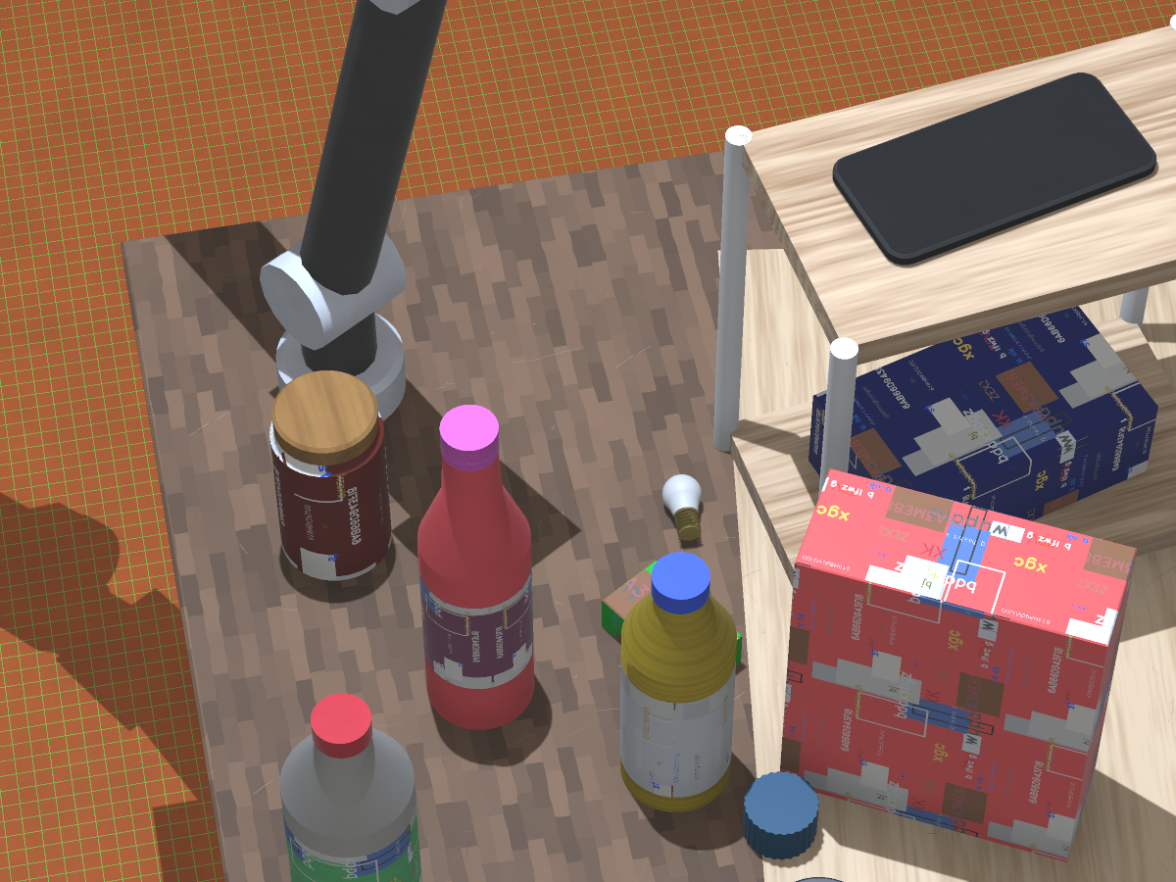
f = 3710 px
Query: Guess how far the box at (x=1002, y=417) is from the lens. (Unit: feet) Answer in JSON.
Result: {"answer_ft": 6.8}
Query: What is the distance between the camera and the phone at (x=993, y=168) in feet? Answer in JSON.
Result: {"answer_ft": 6.3}
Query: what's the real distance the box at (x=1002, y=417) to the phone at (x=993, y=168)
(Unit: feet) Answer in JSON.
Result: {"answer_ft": 0.6}
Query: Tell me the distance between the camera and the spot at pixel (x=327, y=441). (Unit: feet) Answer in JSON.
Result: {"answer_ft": 6.6}
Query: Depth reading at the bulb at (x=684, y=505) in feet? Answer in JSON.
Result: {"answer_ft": 6.9}
